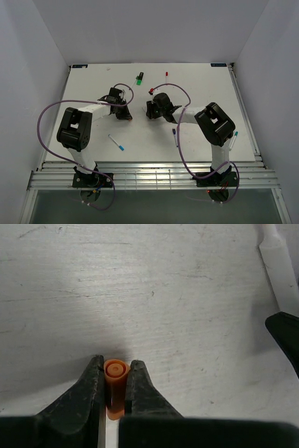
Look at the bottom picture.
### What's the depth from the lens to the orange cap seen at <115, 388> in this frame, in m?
about 0.130m

